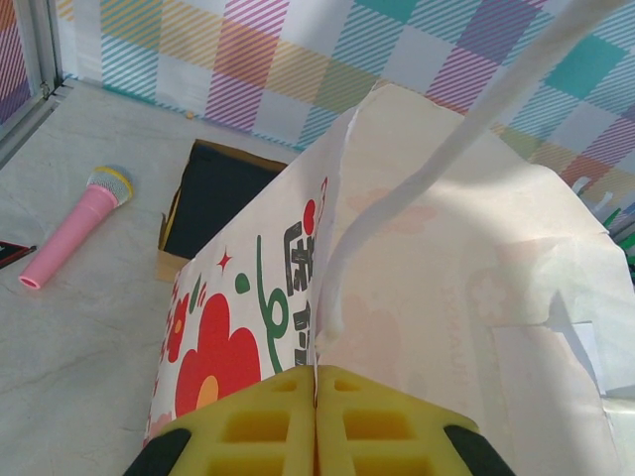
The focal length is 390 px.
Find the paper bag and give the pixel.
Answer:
(418,287)

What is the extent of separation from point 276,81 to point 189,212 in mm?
305

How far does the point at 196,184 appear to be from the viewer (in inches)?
20.29

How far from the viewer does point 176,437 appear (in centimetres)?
6.1

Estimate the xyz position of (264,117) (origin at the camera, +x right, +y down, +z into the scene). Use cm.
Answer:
(-8.6, -22.1, 70.6)

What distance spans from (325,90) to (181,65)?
0.24 metres

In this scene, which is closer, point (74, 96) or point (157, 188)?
point (157, 188)

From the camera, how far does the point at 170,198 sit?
0.54m

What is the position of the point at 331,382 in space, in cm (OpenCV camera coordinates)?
(0.4, 2.9, 8.0)

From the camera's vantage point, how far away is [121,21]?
1.930 ft

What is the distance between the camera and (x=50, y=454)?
32.2cm

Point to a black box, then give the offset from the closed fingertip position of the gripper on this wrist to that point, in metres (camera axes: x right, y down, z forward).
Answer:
[213,198], offset (-0.130, -0.088, 0.419)

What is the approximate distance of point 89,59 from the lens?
0.63 metres

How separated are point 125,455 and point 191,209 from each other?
0.894 ft

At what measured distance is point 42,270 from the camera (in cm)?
39.7

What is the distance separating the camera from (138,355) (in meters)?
0.40

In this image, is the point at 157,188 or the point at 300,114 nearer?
the point at 157,188

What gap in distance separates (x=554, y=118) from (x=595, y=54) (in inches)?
4.51

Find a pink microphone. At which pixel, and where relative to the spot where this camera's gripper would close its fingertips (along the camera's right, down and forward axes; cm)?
[74, 232], offset (-26.2, -4.3, 33.3)

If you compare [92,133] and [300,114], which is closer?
[92,133]
